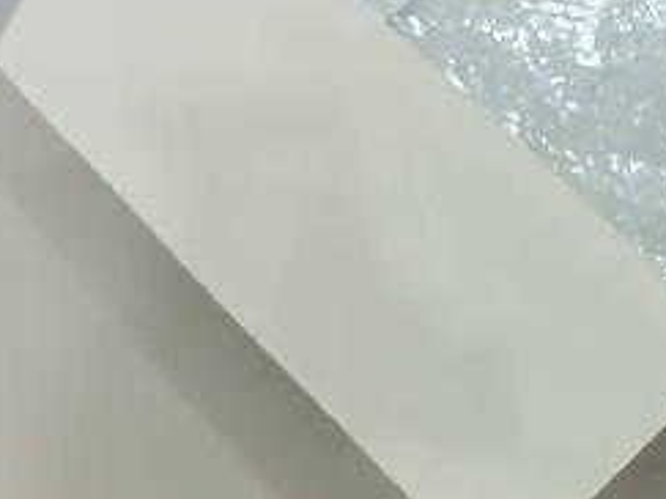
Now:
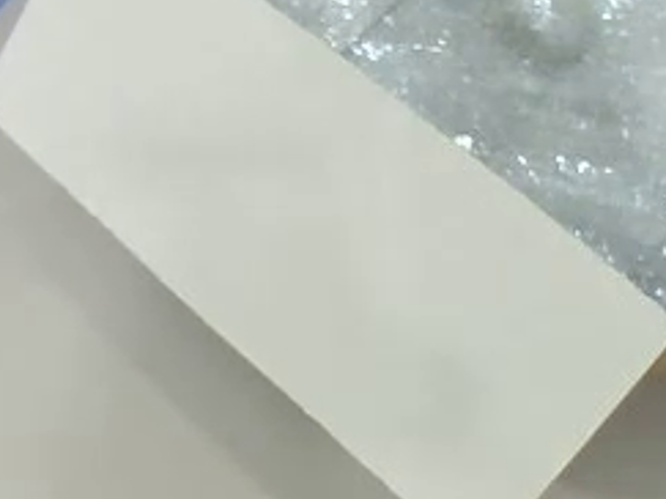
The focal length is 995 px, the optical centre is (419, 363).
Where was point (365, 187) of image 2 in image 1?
[405, 172]
